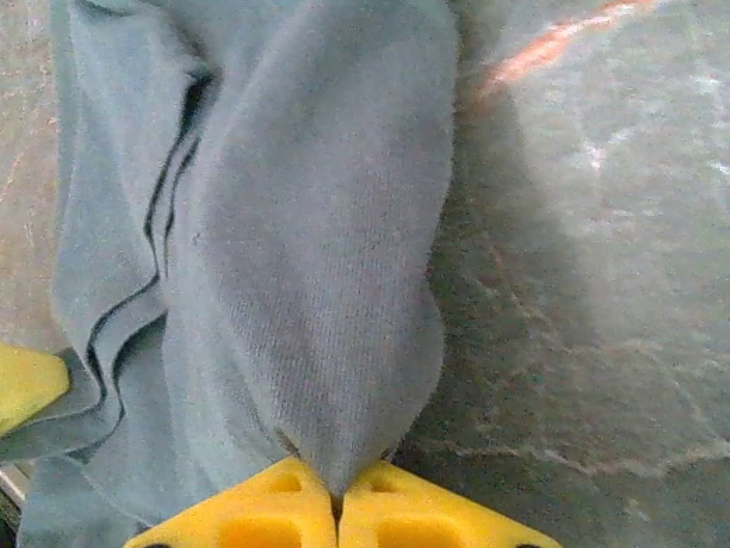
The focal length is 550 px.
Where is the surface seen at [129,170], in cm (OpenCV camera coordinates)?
(-7.8, -3.4, 17.8)

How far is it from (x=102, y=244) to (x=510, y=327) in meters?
0.153

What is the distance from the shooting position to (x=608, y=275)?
0.107 m

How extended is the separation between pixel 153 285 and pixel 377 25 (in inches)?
4.57

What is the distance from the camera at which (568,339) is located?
0.369 feet

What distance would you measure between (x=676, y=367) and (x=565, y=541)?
0.044 metres

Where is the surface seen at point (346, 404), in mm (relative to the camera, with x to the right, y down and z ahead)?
(-3, 21, 86)

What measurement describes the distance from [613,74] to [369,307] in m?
0.064

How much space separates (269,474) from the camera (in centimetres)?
8.2

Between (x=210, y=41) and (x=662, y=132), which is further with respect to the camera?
(x=210, y=41)

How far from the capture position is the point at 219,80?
0.155m

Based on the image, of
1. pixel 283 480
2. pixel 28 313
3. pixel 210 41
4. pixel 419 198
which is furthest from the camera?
pixel 28 313

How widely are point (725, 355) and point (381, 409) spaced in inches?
2.37

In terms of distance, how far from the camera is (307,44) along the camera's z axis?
0.114 metres

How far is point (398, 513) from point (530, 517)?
0.200ft

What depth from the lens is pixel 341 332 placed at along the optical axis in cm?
9.1

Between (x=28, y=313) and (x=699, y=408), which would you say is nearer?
(x=699, y=408)

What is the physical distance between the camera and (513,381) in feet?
0.393

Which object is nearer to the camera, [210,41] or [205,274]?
[205,274]

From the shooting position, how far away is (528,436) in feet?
0.388

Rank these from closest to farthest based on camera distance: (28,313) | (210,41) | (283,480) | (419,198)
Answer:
(283,480) → (419,198) → (210,41) → (28,313)

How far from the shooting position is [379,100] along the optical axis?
11.0 centimetres

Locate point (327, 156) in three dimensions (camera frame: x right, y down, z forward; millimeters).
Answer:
(-8, -23, 108)
